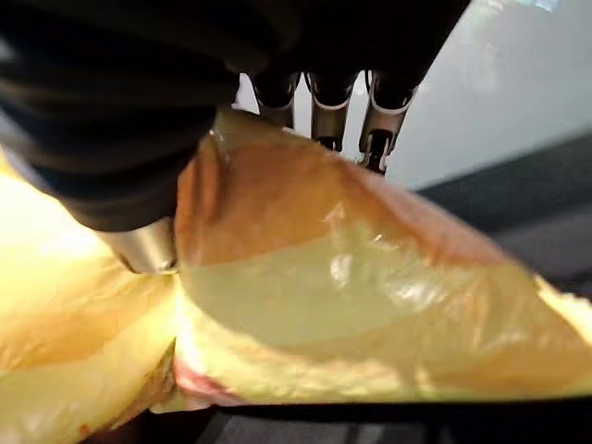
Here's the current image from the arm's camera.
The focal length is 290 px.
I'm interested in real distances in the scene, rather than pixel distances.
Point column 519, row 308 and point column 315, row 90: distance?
Approx. 3.7 inches
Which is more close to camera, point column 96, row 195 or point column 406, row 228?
Point column 96, row 195
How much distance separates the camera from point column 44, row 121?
Approx. 1.8 inches
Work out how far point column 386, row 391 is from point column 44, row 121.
Approx. 4.2 inches
